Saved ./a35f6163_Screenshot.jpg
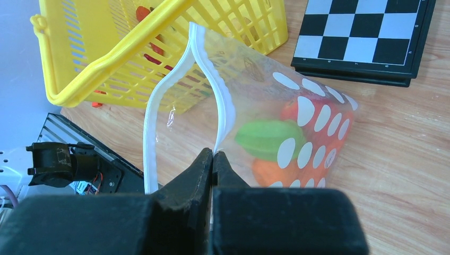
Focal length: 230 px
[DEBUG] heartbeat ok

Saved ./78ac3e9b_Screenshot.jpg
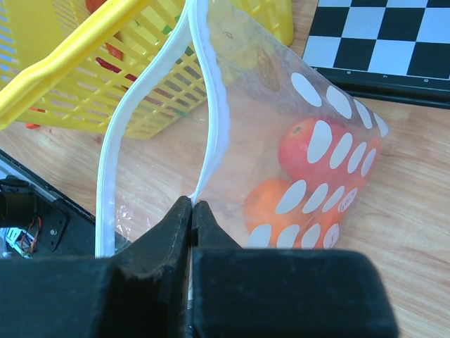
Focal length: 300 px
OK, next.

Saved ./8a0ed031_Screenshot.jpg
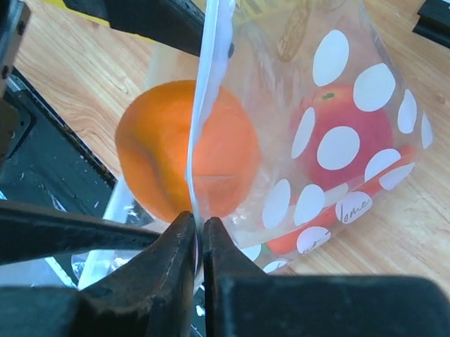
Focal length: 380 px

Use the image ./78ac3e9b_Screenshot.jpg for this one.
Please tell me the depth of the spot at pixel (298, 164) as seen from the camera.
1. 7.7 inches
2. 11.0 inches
1
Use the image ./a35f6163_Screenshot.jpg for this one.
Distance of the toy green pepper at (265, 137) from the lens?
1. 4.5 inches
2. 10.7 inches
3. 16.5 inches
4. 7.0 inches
4
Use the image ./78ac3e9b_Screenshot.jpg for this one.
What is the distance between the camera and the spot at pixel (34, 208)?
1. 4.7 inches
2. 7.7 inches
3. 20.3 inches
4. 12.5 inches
3
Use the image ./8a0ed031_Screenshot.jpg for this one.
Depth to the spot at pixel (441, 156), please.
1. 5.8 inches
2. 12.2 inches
2
